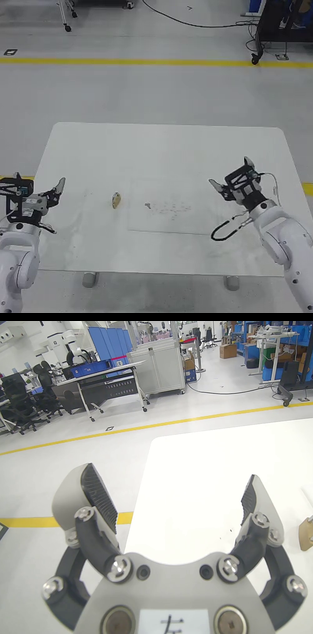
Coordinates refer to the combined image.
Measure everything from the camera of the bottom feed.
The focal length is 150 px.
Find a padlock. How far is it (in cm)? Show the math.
Location: (309, 534)
Edge pixels: (310, 517), (310, 547)
Size in the image = 547 - 517 = 30 px
True size ~ 4.7 cm
Depth = focal length * true size / size in the image = 150 * 4.7 / 30 = 23.5 cm
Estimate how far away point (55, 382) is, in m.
3.016
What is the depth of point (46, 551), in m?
1.060
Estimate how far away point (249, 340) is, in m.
4.136
